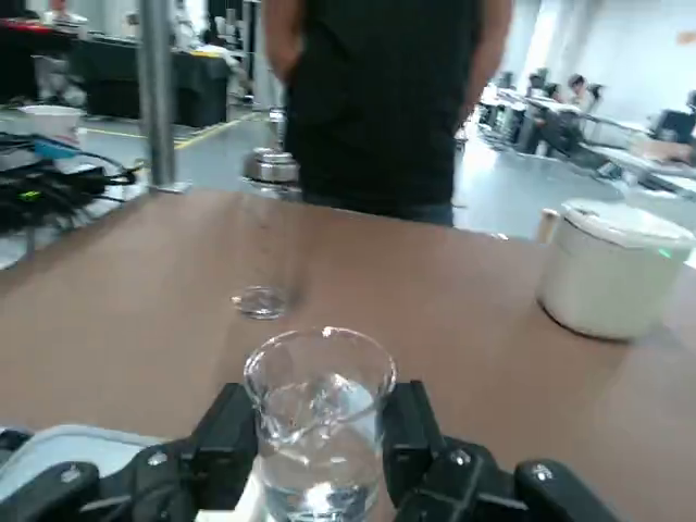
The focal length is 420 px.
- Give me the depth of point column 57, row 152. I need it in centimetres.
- 64 centimetres
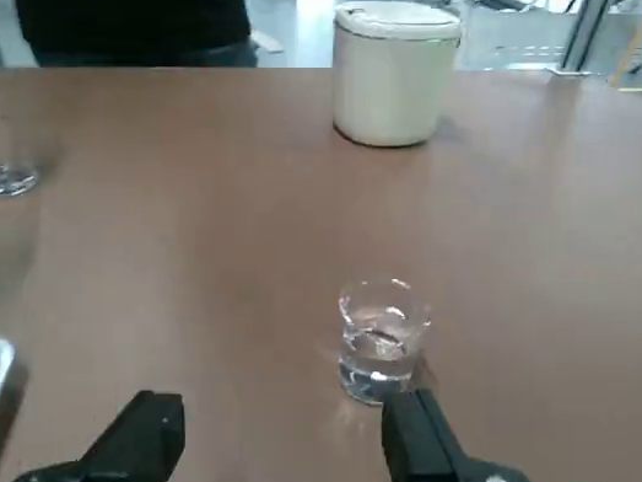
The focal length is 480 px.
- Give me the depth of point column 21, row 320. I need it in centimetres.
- 31 centimetres
